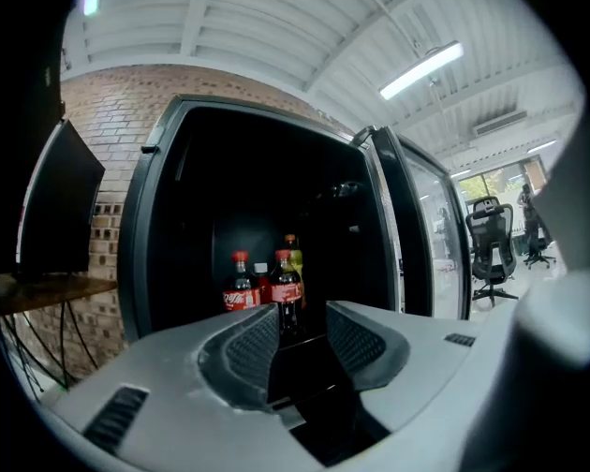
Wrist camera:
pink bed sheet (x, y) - No pink bed sheet in this image.
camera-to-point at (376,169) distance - 24.3cm.
